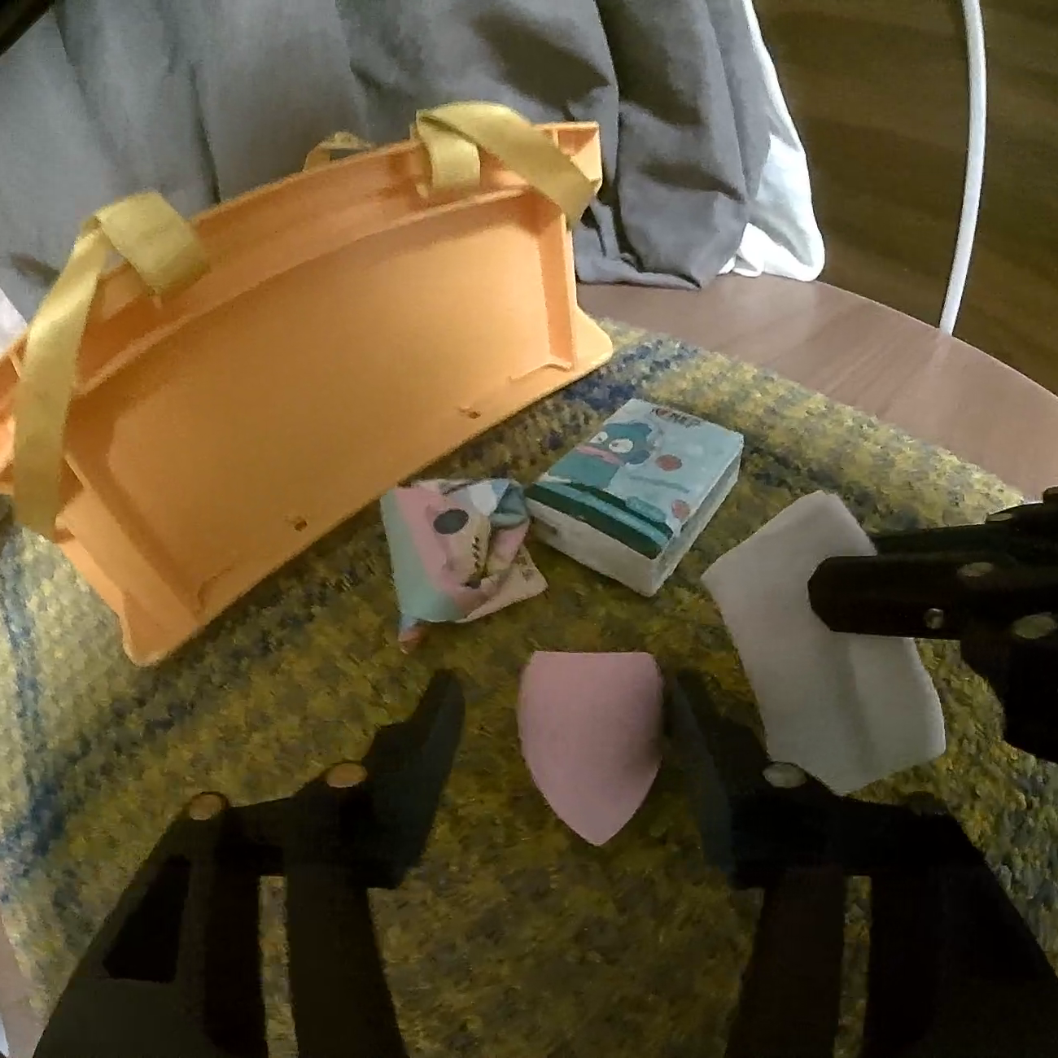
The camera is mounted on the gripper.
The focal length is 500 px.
Before I pick it up, is the small patterned pouch wider than 0.033 m? Answer in JSON. Answer: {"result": true}
Which sits closer to the camera, the small patterned pouch or the pink teardrop sponge, in this frame? Answer in JSON. Answer: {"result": "pink teardrop sponge"}
hey which is further back, the blue tissue pack or the yellow woven mat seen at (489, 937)
Answer in JSON. Answer: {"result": "blue tissue pack"}
From the small patterned pouch seen at (461, 554), how far is the blue tissue pack seen at (640, 489)? Answer in meters. Answer in JSON. Answer: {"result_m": 0.061}
Report the depth value at the orange basket. Answer in meters. Answer in JSON. Answer: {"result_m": 0.158}
